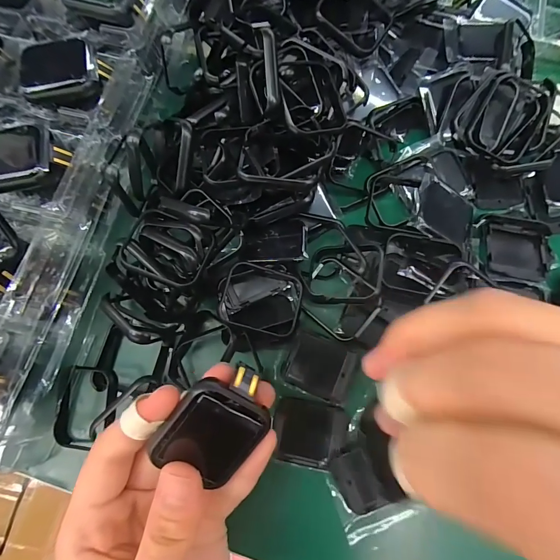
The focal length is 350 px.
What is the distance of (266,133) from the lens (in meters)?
0.198

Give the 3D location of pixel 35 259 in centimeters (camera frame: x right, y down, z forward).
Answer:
(-12.4, -1.0, 17.5)

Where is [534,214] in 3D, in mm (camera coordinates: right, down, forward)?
(160, -41, 218)

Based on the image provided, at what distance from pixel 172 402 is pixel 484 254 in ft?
0.622

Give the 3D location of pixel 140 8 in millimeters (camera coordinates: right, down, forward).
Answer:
(-85, -165, 210)

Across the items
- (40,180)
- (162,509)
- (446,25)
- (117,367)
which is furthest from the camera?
(446,25)

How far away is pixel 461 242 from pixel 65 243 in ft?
0.742

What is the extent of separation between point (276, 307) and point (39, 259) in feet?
0.417

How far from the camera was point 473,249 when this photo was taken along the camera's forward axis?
0.210m

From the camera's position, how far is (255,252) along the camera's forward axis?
8.03 inches

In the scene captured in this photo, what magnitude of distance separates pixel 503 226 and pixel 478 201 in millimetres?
22

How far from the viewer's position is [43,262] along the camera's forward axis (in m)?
0.179

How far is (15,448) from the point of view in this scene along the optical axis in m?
0.175

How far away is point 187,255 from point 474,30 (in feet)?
0.801

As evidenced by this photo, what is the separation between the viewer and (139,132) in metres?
0.189

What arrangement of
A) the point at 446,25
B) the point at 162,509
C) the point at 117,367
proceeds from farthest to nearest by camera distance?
the point at 446,25, the point at 117,367, the point at 162,509

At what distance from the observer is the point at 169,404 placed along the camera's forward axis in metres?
0.132

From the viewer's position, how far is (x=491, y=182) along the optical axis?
0.228 m

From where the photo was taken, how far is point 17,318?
0.563 ft

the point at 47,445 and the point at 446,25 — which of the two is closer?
the point at 47,445

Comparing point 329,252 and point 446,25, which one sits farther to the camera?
point 446,25

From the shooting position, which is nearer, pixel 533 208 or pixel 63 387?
pixel 63 387

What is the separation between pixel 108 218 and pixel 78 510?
0.483ft
